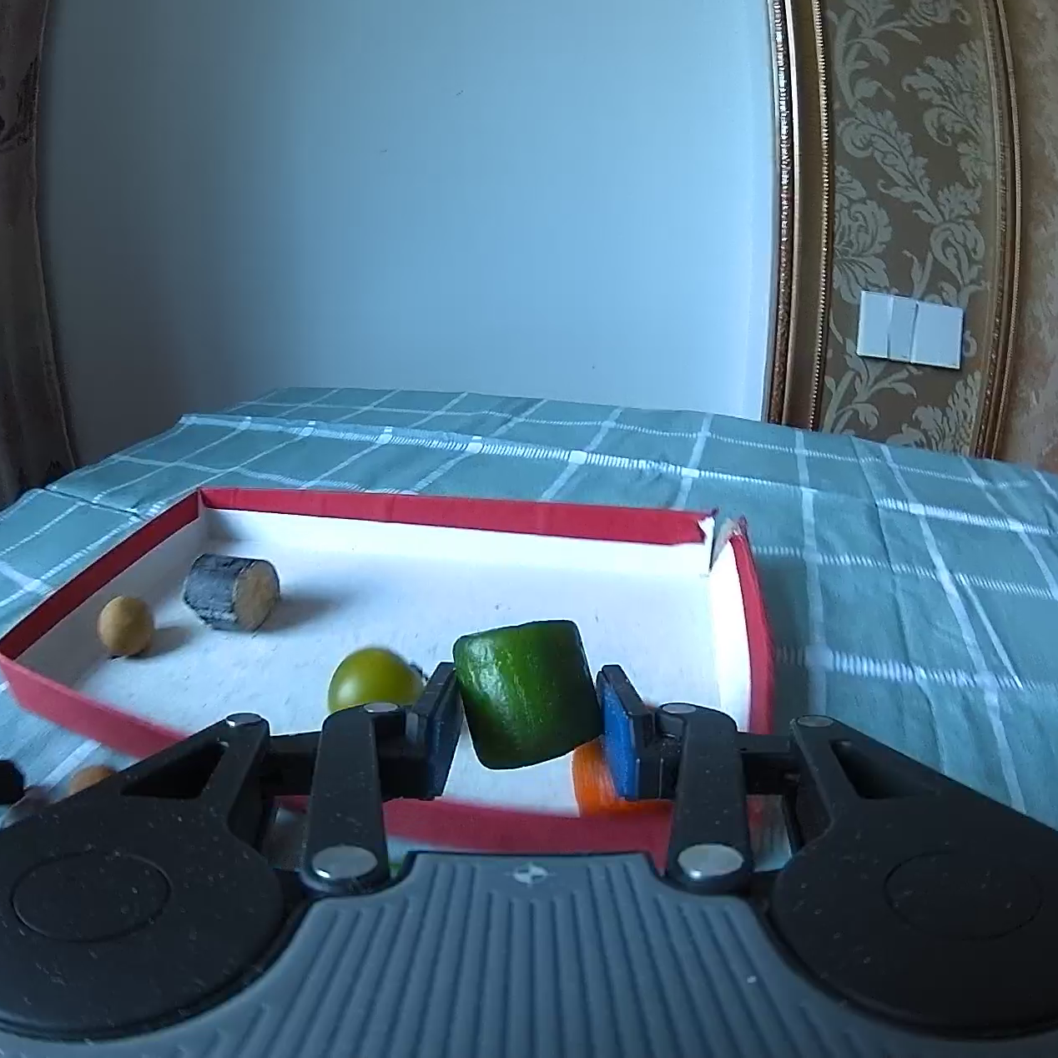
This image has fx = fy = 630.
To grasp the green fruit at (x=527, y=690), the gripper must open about 26 mm.
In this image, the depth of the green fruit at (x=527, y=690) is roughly 119 mm.
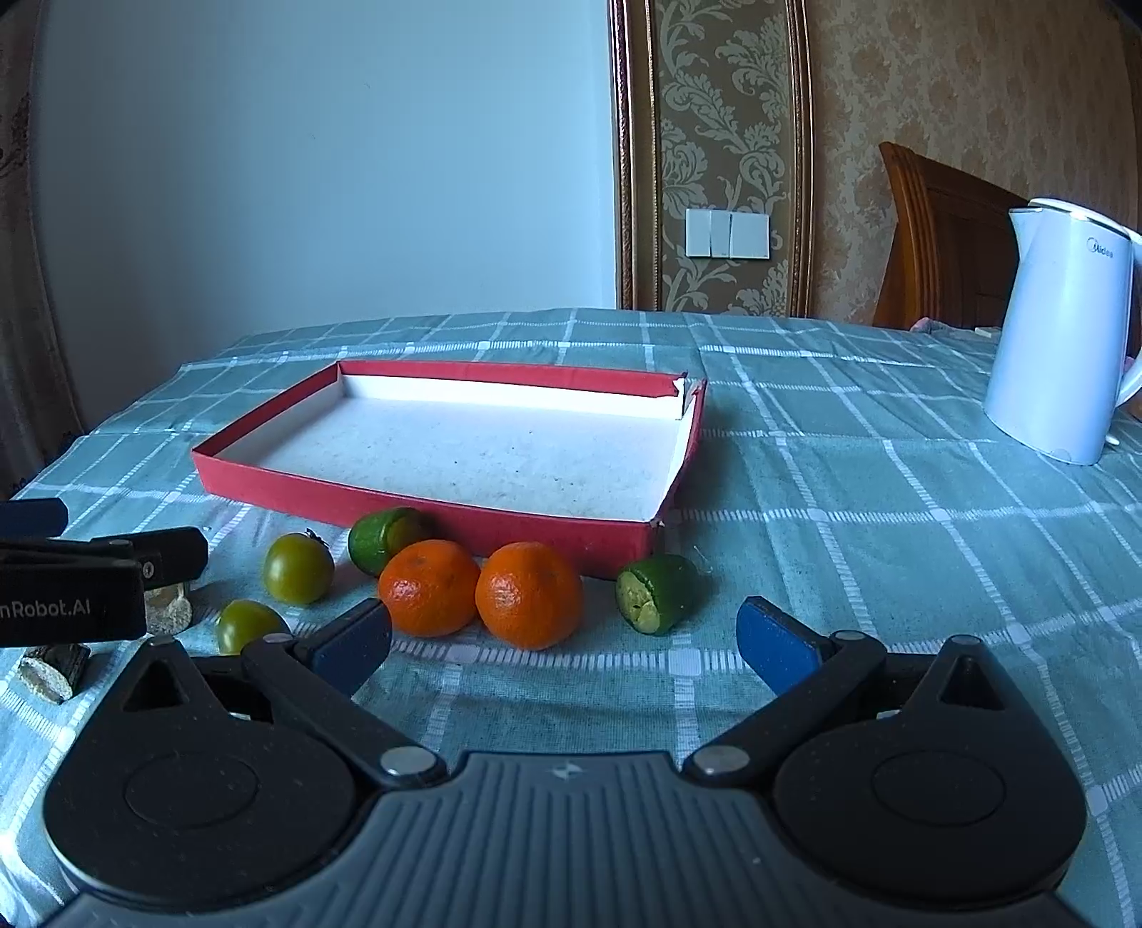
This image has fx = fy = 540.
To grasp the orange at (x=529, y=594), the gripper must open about 41 mm.
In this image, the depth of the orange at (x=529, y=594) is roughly 189 mm.
